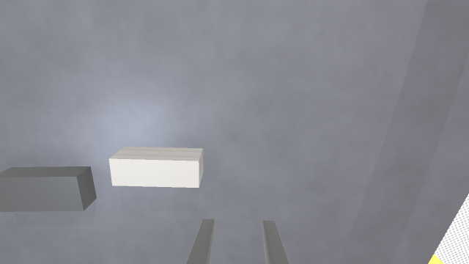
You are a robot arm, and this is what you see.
**Question:** Which way is the block at (46, 189) from the fingertips, left or right, and how far?
(A) 26 cm left
(B) 26 cm right
**Answer:** (A) 26 cm left

**Question:** How far in front of the tool tip does the block at (46, 189) sit along the approach axis, ignoring sideways offset?
(A) 39 cm
(B) 19 cm
**Answer:** (B) 19 cm

**Question:** Question for the scene: gripper goes 30 cm ahead in its facing direction — is the block at (157, 166) still beyond it?
(A) No
(B) Yes
**Answer:** (A) No

**Question:** How do I get my jaws over to the spot at (14, 4)? Need all three directions.
(A) 27 cm right, 13 cm up and 22 cm forward
(B) 27 cm right, 13 cm down and 22 cm forward
(C) 27 cm left, 13 cm down and 22 cm forward
(D) 27 cm left, 13 cm up and 22 cm forward
**Answer:** (D) 27 cm left, 13 cm up and 22 cm forward

**Question:** Estimate the sideways and vertical offset of the spot at (437, 81) from the gripper's line of sight.
(A) 26 cm left and 4 cm down
(B) 26 cm left and 4 cm up
(C) 26 cm right and 4 cm down
(D) 26 cm right and 4 cm up
**Answer:** (D) 26 cm right and 4 cm up

